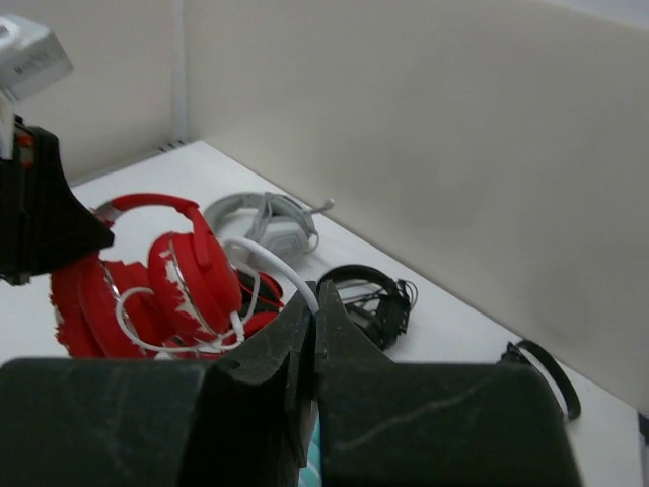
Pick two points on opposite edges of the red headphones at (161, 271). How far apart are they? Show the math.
Actual size ~ 13.5 cm
Opposite edges: (52, 290), (228, 261)
Apparent size = sqrt((228 - 52)**2 + (290 - 261)**2) = 178 px
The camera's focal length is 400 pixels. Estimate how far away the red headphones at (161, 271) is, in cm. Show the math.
Distance from the camera = focal length * actual size / apparent size = 400 * 13.5 / 178 = 30.3 cm
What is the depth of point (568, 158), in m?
0.593
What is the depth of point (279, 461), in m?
0.066
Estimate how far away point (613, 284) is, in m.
0.647
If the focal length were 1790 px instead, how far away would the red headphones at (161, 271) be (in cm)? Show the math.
Distance from the camera = focal length * actual size / apparent size = 1790 * 13.5 / 178 = 135.8 cm
